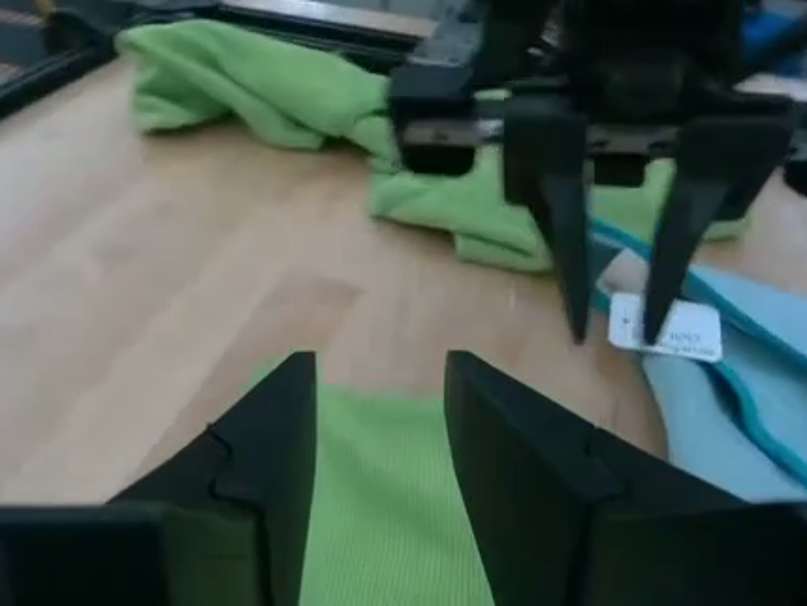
### Which way across the photo must the green towel seen at (217, 72) be dragged so that it reaches the light blue towel seen at (794, 418)? Answer right or left.
Right

### The gripper stays where it is. In which sideways direction in the picture should the white tag seen at (689, 337) be moved to line up with it?
Left

### Is the light blue towel seen at (794, 418) farther from the camera or closer to it than the green towel seen at (217, 72)?
Closer

### Seen from the camera, does the green towel seen at (217, 72) have to move closer or farther to get over to the white tag seen at (689, 337)?
Closer

### Does the green towel seen at (217, 72) need to move down or up in the image so that it reaches the white tag seen at (689, 337)?
Down

